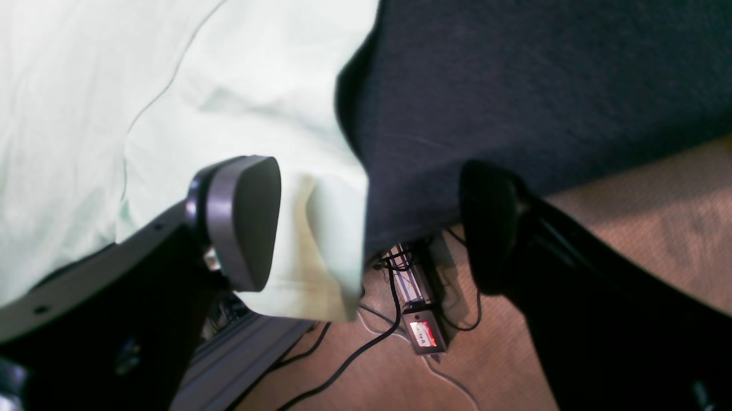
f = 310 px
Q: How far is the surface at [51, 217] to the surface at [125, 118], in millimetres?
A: Straight line: 122 mm.
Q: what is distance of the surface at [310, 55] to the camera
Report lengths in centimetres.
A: That's 12.7 cm.
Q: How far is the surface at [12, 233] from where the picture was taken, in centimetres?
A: 26.0 cm, roughly.
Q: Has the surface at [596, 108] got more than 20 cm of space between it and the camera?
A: nope
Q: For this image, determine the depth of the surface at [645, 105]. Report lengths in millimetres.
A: Somewhere near 91 mm.
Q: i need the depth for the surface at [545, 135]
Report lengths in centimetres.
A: Looks like 10.2 cm.
